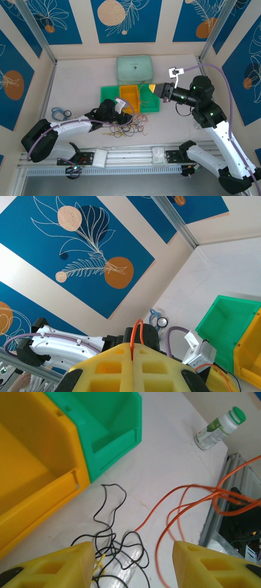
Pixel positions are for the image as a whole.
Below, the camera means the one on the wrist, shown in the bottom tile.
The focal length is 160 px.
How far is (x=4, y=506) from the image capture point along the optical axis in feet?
0.49

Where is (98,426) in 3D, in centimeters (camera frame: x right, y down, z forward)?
(-5.2, -10.0, 25.4)

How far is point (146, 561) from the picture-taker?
0.21 m

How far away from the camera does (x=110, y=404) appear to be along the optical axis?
0.756ft

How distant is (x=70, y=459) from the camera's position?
0.499 feet

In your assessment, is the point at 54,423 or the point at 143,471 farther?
the point at 143,471

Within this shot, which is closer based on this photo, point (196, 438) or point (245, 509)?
point (245, 509)

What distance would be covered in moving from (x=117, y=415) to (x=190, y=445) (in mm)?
231

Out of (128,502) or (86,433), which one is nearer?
(86,433)

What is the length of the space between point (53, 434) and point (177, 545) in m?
0.14

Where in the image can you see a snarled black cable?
(110, 514)

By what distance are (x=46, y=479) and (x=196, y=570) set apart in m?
0.17

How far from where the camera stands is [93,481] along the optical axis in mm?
176

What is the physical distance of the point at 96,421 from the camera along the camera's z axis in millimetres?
255

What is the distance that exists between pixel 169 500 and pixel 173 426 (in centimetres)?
21.2

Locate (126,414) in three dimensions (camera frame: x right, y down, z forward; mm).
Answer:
(-5, -107, 228)

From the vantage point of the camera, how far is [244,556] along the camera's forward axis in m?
0.32

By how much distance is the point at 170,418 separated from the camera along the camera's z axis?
0.40 metres
